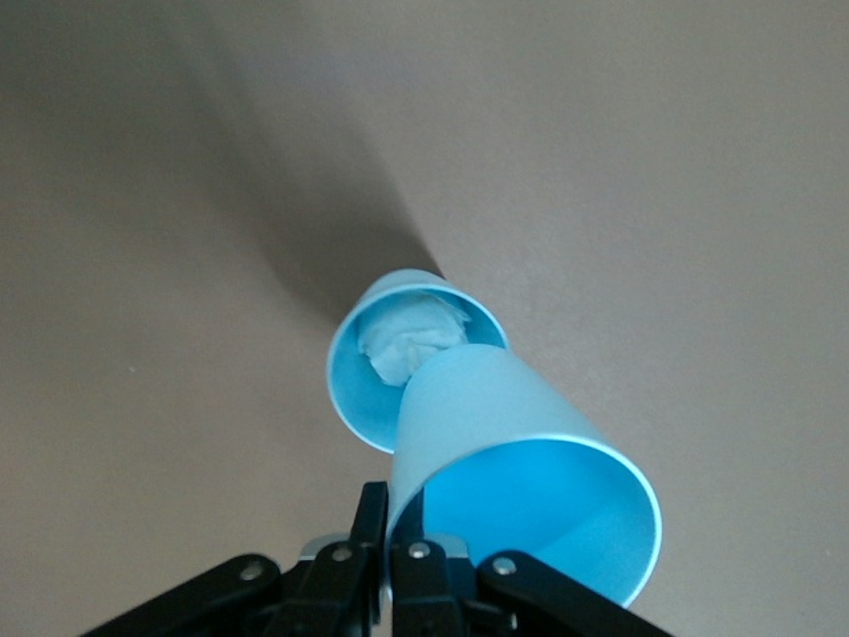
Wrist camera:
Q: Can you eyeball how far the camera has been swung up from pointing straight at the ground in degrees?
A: approx. 18 degrees
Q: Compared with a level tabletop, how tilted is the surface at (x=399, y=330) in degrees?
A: approx. 18 degrees
